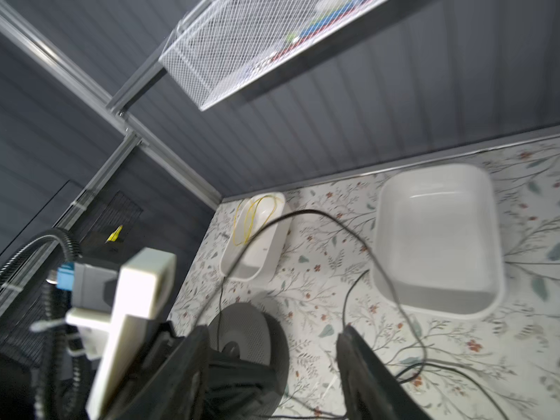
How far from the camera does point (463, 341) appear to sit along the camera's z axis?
34.0 centimetres

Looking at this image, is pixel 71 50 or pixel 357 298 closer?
pixel 357 298

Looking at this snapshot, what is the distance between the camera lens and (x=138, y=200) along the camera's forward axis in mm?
770

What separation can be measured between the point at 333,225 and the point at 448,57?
0.36m

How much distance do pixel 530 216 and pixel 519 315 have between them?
0.15m

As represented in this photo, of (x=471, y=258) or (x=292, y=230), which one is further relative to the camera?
(x=292, y=230)

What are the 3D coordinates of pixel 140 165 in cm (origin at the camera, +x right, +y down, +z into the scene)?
(-47.2, -14.2, 78.2)

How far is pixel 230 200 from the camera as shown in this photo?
0.94 metres

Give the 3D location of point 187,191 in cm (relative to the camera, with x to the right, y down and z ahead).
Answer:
(-36.3, -6.6, 91.4)

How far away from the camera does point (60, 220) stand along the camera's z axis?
0.60m

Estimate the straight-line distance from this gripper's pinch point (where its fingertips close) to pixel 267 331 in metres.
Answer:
0.39

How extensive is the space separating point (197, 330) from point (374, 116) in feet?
1.78

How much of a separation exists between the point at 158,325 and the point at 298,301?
0.38m

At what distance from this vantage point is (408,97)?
1.524ft

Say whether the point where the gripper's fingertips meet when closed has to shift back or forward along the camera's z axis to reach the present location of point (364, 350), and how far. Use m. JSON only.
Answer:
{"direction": "back", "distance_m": 0.017}

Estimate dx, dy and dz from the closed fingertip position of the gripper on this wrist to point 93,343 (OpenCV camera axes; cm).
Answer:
(-11.0, 2.8, 4.7)

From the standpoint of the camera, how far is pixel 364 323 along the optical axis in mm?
424

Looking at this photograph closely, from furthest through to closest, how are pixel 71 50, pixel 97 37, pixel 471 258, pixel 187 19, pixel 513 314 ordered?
pixel 71 50, pixel 97 37, pixel 187 19, pixel 471 258, pixel 513 314

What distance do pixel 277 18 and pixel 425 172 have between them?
1.159 feet

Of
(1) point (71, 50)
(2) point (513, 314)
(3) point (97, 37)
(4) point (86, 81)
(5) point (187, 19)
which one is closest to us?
(2) point (513, 314)

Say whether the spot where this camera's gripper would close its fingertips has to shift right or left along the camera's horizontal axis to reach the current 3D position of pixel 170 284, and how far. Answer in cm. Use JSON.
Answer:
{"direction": "left", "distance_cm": 6.9}

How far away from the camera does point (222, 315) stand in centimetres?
53.2

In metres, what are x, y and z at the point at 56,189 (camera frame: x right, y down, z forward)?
(-0.595, -0.052, 0.609)

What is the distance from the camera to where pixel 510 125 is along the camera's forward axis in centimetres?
45.6

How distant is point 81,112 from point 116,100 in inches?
4.26

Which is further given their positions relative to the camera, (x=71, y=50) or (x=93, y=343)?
(x=71, y=50)

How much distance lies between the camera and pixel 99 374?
0.13m
